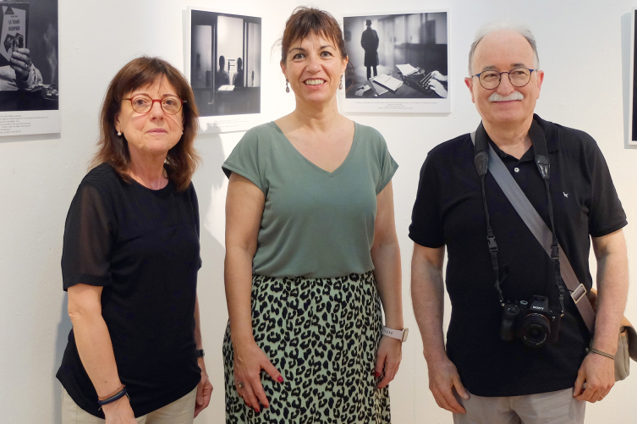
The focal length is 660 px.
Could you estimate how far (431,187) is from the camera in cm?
215

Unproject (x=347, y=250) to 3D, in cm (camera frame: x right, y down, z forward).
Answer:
(9, 12, 213)

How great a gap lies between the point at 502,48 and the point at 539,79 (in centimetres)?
16

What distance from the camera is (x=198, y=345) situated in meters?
2.31

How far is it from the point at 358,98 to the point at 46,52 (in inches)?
67.2

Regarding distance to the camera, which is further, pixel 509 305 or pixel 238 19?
pixel 238 19

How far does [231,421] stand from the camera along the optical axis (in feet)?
7.24

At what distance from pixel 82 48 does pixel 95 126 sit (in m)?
0.26

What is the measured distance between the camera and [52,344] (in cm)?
219

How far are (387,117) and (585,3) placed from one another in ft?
3.44

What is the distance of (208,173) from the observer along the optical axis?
296cm

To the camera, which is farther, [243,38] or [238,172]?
[243,38]

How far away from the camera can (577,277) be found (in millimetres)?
2017

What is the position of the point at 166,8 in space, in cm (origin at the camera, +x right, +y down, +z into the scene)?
(-60, -81, 264)

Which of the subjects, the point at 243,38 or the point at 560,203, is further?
the point at 243,38

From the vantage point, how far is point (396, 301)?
7.62 feet

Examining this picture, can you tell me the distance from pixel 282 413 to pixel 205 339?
3.16 ft

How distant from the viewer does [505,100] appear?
1.98m

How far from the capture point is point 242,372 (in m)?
2.11

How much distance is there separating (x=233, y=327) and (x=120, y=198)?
22.0 inches

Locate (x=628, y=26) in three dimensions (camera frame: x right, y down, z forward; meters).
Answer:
(1.34, -0.80, 2.84)
